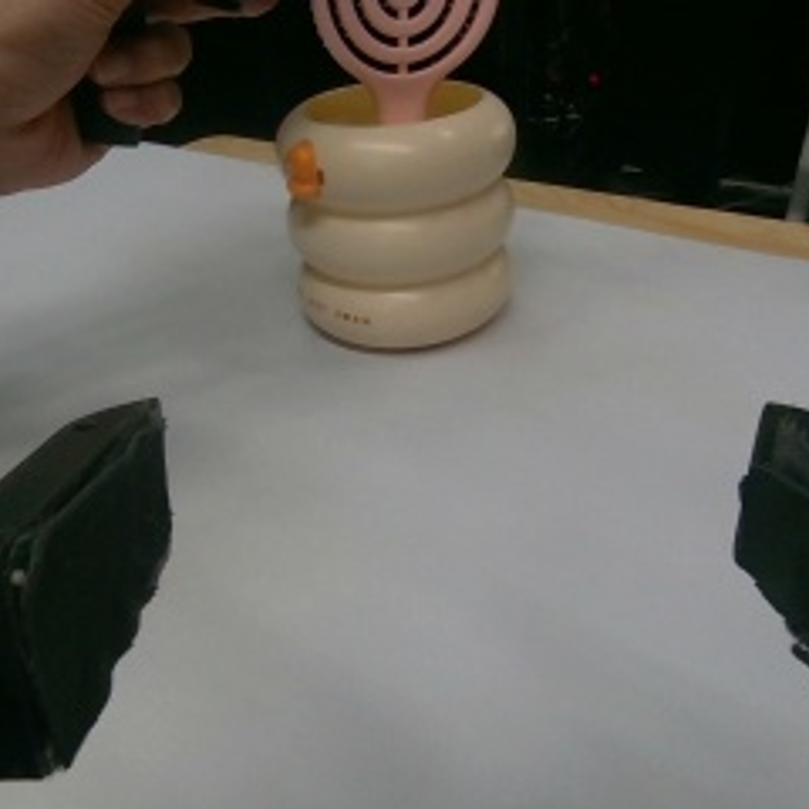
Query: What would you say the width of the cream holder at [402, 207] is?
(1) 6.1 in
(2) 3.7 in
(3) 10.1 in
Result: 2
